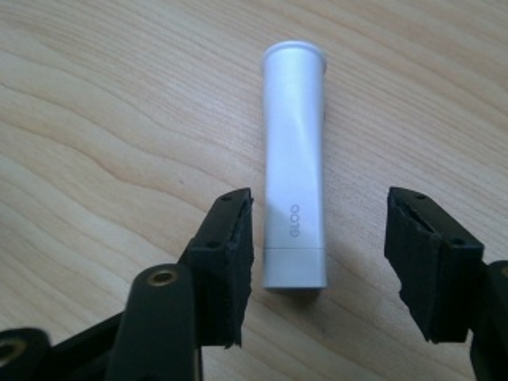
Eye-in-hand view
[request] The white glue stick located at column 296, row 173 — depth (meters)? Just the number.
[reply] 0.114
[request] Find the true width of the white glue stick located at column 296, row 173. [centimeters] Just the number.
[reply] 1.9
